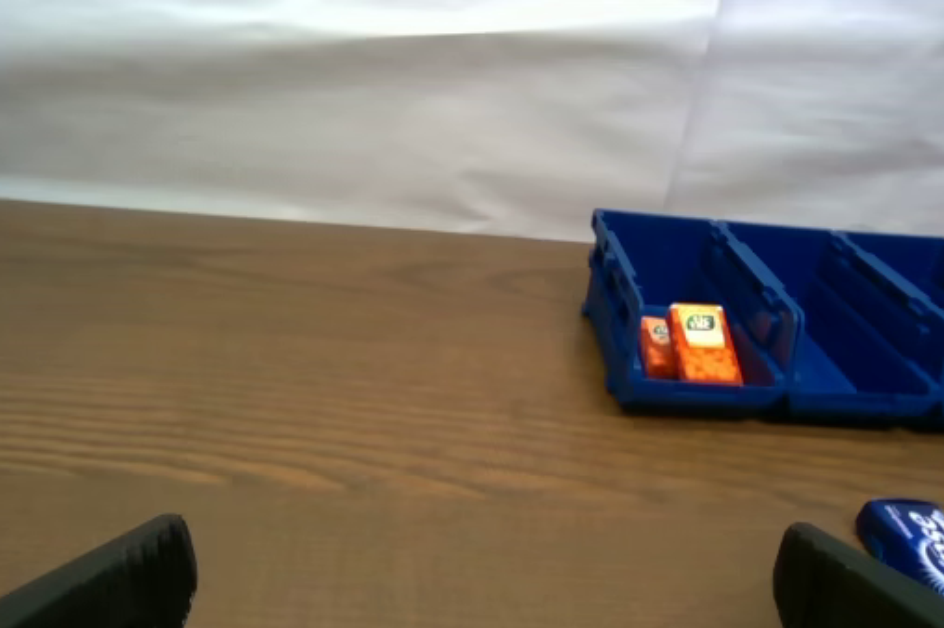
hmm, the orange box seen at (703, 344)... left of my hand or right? Right.
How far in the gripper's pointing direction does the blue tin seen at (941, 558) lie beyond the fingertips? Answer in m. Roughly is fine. Approx. 0.15 metres.
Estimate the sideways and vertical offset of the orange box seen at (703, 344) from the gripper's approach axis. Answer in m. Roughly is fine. Right by 0.13 metres / down by 0.10 metres.
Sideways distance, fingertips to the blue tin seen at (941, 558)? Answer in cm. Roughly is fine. Right by 21 centimetres.
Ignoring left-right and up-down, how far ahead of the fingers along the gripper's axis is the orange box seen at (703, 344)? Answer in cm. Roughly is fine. Approx. 28 centimetres.
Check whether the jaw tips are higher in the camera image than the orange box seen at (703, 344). No.
